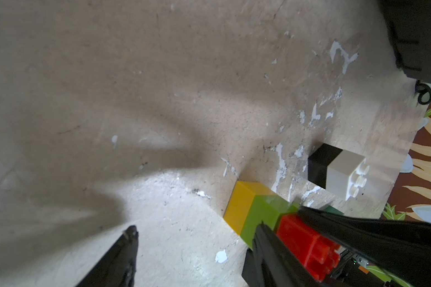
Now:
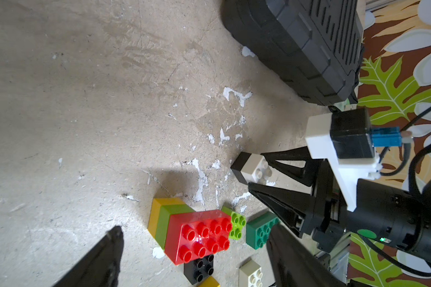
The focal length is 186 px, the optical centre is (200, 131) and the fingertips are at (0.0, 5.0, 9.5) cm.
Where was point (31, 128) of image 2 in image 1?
[69, 79]
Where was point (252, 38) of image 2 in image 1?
out of view
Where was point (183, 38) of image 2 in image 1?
out of view
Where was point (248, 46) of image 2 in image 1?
out of view
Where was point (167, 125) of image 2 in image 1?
[260, 92]
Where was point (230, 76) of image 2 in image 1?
[344, 23]
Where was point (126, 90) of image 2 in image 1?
[218, 25]
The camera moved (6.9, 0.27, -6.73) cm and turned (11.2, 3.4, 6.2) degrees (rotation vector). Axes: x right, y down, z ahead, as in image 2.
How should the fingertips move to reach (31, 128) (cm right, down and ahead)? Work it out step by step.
In image 1: (69, 79)
Lens distortion: small
With the camera's turn undone = (69, 79) rotated by (-11.2, -3.4, -6.2) degrees = (53, 130)
Disparity in x = 53 - 31 = 22 px
Pixels from centre = 53 - 200 = -147 px
Depth = (focal length · move right - pixels from centre · move ahead) / disparity = (186 · 6.9 - (-147) · (-6.73)) / 22 = (1283.4 - 989.31) / 22 = 294.09 / 22 = 13.4 cm
Right of the camera = (x - centre x) · depth / focal length = (31 - 200) · 13.4 / 186 = -12.2 cm
Down from the camera = (y - centre y) · depth / focal length = (128 - 131) · 13.4 / 186 = -0.2 cm
From the fingertips = (right, down, depth) - fingertips = (-12.2, -0.2, 13.4) - (0.0, 5.0, 9.5) = (-12.2, -5.2, 3.9) cm
If I closed now, would that point be between the fingertips? no
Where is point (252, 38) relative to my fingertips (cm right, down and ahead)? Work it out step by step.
In image 1: out of view, so can't triangulate
Depth by eye ≈ 22.9 cm
Right of the camera ≈ 6.4 cm
Down from the camera ≈ -10.7 cm
From the fingertips = (right, down, depth) - fingertips = (6.4, -10.7, 22.9) - (0.0, 5.0, 9.5) = (6.4, -15.7, 13.4) cm
If I closed now, would that point be between the fingertips? no
